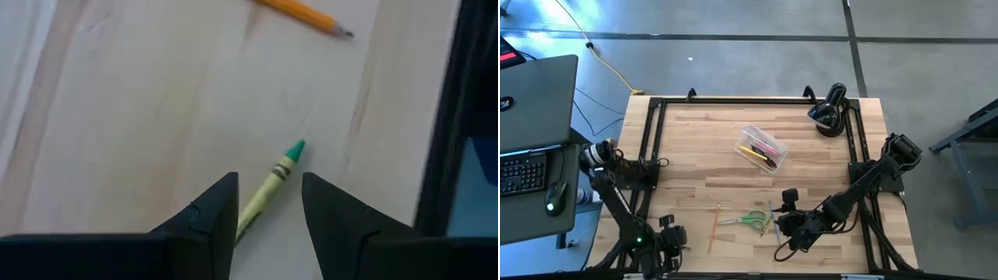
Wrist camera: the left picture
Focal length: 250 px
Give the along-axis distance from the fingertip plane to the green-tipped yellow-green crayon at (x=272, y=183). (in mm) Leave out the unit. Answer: 27
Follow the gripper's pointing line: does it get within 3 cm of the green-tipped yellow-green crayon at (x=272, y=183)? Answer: yes
